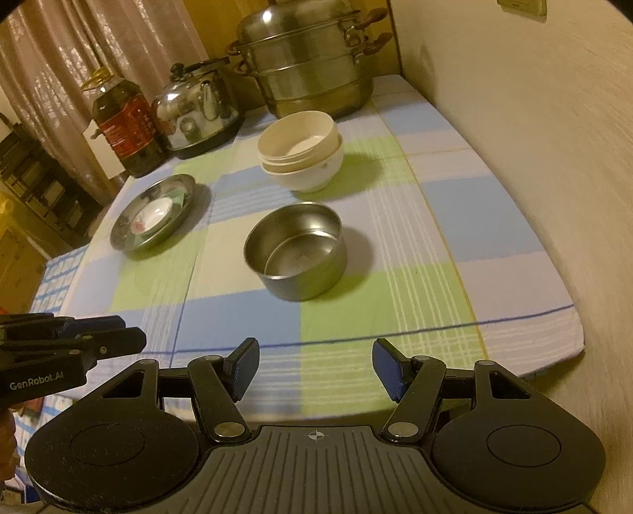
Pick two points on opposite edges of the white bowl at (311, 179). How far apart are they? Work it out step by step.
Real size ≈ 10.2 cm
Edges: (275, 181), (343, 158)
Apparent size = sqrt((343 - 275)^2 + (181 - 158)^2) = 72 px
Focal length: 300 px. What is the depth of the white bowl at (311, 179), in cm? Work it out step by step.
Depth = focal length * real size / apparent size = 300 * 10.2 / 72 = 42.5 cm
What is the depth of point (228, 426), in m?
0.06
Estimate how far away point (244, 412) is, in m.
0.27
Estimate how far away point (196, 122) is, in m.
0.62
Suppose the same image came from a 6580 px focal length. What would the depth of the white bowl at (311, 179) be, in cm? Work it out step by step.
Depth = focal length * real size / apparent size = 6580 * 10.2 / 72 = 932.2 cm
